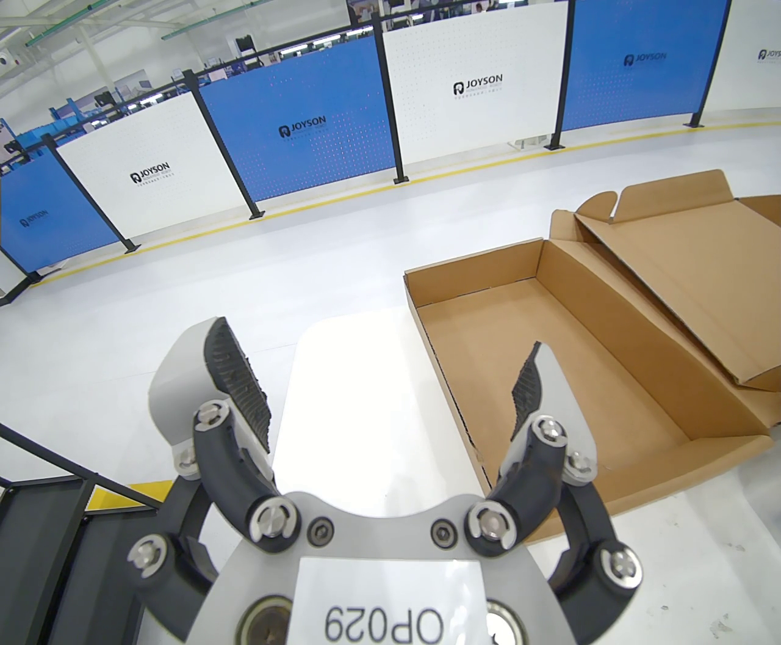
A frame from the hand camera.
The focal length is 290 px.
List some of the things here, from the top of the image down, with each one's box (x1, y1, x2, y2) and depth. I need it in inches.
black metal frame: [544, 0, 577, 151]; 96.4 in
white partition panel: [384, 2, 567, 163]; 83.8 in
black metal frame: [371, 12, 409, 184]; 71.4 in
blue partition panel: [201, 38, 394, 201]; 88.4 in
black metal frame: [183, 69, 265, 220]; 79.8 in
white partition panel: [59, 94, 245, 238]; 90.7 in
open cardboard box: [405, 211, 781, 514]; 10.8 in

